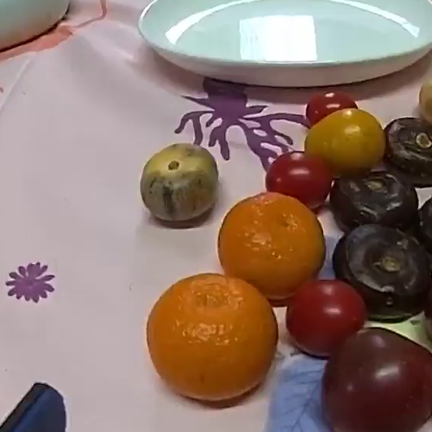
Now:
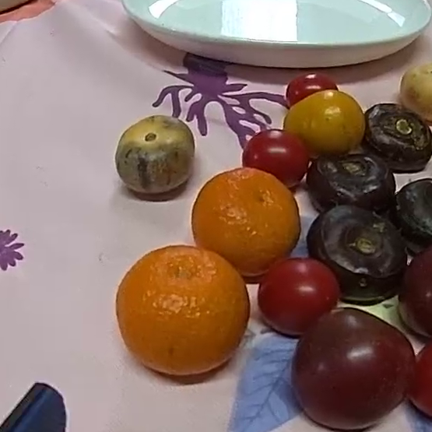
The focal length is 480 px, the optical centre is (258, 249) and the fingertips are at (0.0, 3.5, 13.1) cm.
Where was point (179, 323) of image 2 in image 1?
[208, 351]
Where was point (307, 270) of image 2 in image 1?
[334, 291]
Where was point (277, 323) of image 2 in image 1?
[306, 345]
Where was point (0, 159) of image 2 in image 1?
[27, 193]
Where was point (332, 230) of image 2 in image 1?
[357, 250]
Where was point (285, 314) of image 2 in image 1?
[313, 335]
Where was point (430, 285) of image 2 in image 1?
out of view
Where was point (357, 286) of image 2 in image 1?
[383, 305]
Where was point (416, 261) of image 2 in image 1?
out of view
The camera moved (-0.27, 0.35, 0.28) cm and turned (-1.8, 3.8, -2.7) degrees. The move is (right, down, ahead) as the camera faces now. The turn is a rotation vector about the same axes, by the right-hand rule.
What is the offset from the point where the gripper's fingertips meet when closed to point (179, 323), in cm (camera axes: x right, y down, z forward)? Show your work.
Same point in image 1: (208, 351)
Lens distortion: small
With the camera's turn undone = (208, 351) rotated by (1.8, -3.8, 2.7) degrees = (172, 333)
Parallax in y = 333 − 323 = 10 px
Pixels from centre = 333 − 249 = 84 px
Depth = (focal length × move down − pixels from centre × move ahead) ÷ parallax = (480 × 0.35 − 84 × 0.28) ÷ 10 = (168 − 23.52) ÷ 10 = 144.48 ÷ 10 = 14.4 cm
Right of the camera = (x − centre x) × depth ÷ focal length = (179 − 258) × 14.4 ÷ 480 = -2.4 cm
Down from the camera = (y − centre y) × depth ÷ focal length = (323 − 249) × 14.4 ÷ 480 = 2.2 cm
Offset = (right, down, depth) − fingertips = (-2.4, 2.2, 14.4) − (0.0, 3.5, 13.1) = (-2.4, -1.3, 1.3) cm
Would the fingertips close on that exact spot? no
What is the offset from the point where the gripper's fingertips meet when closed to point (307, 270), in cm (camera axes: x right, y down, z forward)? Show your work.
Same point in image 1: (334, 291)
Lens distortion: small
With the camera's turn undone = (334, 291) rotated by (1.8, -3.8, 2.7) degrees = (300, 278)
Parallax in y = 278 − 270 = 8 px, too small to triangulate
Depth ≈ 17.3 cm
Right of the camera = (x − centre x) × depth ÷ focal length = (307 − 258) × 17.3 ÷ 480 = 1.8 cm
Down from the camera = (y − centre y) × depth ÷ focal length = (270 − 249) × 17.3 ÷ 480 = 0.8 cm
Offset = (right, down, depth) − fingertips = (1.8, 0.8, 17.3) − (0.0, 3.5, 13.1) = (1.8, -2.7, 4.2) cm
Would the fingertips close on that exact spot? no
